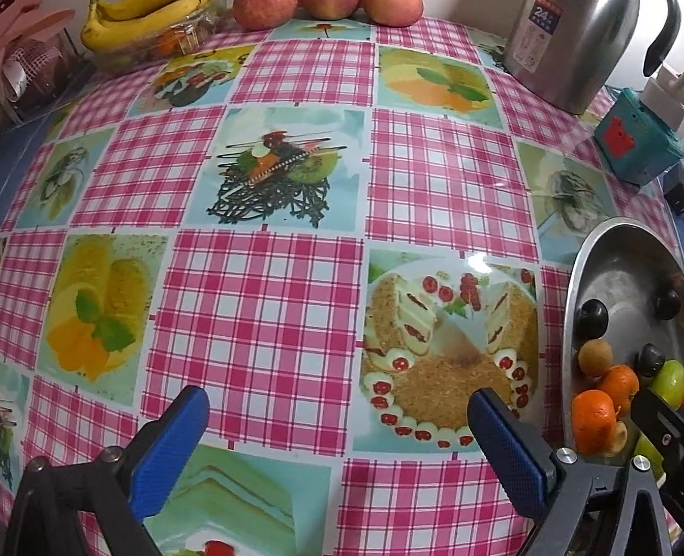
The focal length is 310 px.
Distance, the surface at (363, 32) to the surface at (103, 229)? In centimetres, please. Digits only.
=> 33.4
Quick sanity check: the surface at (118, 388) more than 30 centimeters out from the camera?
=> No
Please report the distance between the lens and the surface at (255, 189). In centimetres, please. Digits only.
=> 19.9
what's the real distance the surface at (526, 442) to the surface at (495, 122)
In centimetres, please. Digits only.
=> 26.0
